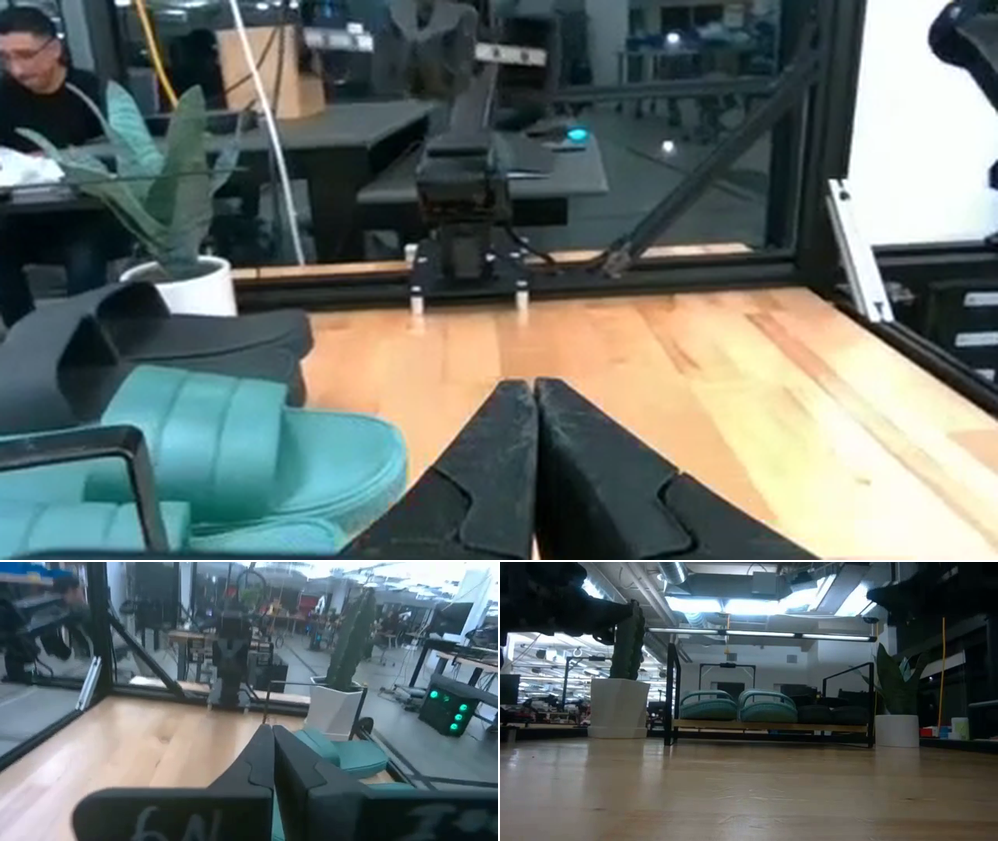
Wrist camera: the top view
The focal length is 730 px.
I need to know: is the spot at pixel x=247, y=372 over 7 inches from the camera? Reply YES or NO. YES
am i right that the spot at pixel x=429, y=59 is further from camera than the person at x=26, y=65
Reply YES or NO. NO
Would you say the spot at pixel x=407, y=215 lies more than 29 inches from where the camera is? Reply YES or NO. YES
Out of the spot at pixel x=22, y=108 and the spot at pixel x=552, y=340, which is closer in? spot at pixel x=552, y=340
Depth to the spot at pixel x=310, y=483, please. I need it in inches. 12.9
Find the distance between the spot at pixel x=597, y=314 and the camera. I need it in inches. 28.7
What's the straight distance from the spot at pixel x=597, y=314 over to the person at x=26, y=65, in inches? 86.5
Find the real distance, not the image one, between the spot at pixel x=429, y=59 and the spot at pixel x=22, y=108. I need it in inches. 87.7
